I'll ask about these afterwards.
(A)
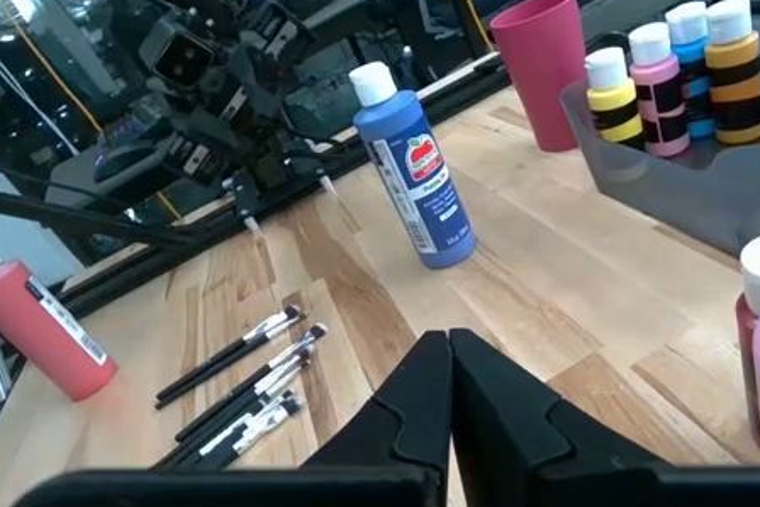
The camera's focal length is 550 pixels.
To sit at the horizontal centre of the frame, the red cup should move left.
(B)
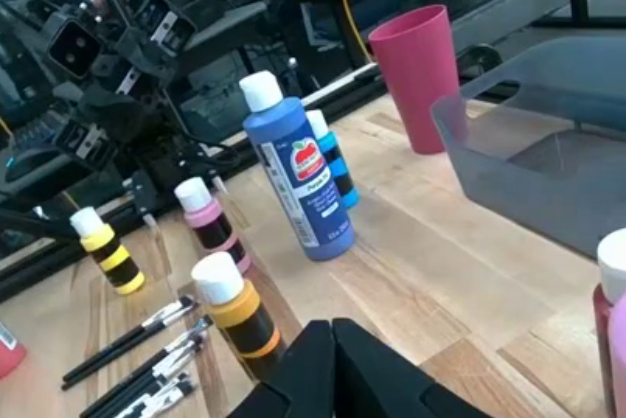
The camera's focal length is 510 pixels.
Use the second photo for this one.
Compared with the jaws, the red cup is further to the right in the image.
